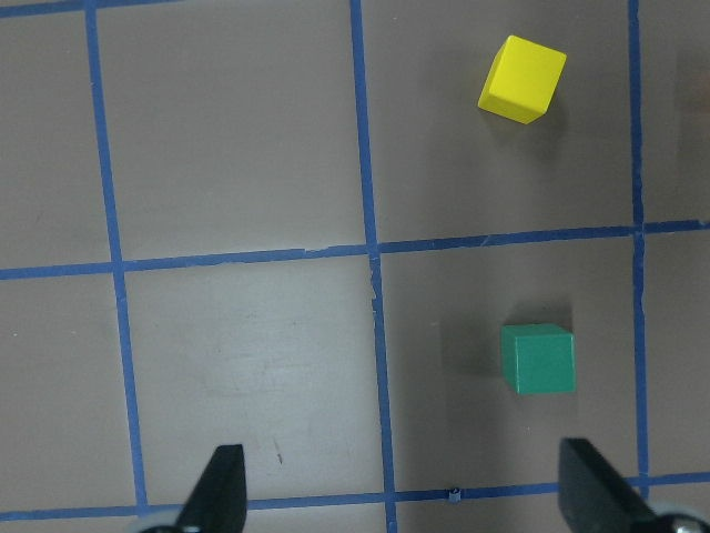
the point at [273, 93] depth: 463 millimetres
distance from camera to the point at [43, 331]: 486 millimetres
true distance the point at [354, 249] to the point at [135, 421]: 266 millimetres
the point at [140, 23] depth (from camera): 461 millimetres
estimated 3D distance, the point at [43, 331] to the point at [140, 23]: 298 millimetres
